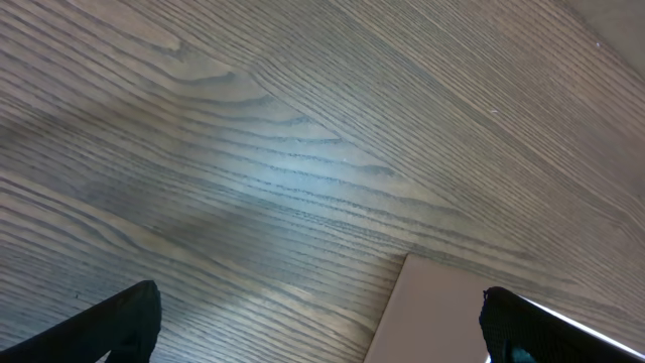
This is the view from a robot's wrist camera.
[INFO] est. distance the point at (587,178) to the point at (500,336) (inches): 14.3
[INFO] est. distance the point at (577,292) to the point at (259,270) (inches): 13.7
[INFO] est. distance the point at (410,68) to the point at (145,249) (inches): 9.7
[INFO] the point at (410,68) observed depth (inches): 11.0
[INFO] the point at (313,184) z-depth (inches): 9.9
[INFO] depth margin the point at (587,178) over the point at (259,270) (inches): 4.5
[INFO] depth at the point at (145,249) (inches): 8.4
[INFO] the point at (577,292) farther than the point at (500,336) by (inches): 10.5
